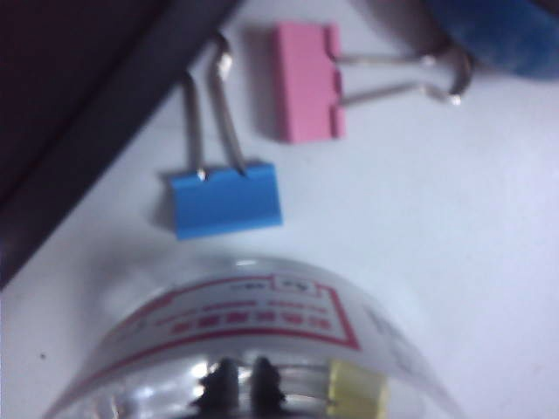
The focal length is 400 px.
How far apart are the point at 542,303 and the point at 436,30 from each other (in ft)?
0.251

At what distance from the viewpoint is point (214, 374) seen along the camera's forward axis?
0.087 meters

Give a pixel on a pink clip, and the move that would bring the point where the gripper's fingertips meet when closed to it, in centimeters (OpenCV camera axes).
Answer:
(305, 84), offset (1.3, -6.5, -0.9)

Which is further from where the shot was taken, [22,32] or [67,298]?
[67,298]

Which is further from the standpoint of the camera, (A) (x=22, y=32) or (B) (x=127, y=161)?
(B) (x=127, y=161)

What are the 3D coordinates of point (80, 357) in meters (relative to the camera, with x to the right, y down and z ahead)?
(-0.052, 0.037, 0.100)

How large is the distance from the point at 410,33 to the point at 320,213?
46 mm

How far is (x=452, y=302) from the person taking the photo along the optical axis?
0.345 feet

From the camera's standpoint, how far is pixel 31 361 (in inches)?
3.92

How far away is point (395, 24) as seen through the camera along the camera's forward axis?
0.091 metres

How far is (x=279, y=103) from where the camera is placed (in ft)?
0.295

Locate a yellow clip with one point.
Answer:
(357, 393)

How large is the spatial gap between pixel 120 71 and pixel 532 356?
0.408 ft

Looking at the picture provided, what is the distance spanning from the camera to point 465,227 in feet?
0.330

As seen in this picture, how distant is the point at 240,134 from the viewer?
0.094 m

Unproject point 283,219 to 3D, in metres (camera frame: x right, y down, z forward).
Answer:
(-0.001, 0.002, 0.097)

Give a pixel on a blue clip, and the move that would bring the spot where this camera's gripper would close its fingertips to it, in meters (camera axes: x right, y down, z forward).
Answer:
(228, 199), offset (-0.004, -0.040, -0.003)

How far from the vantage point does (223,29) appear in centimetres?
8.9

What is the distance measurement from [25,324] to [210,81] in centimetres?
7.4
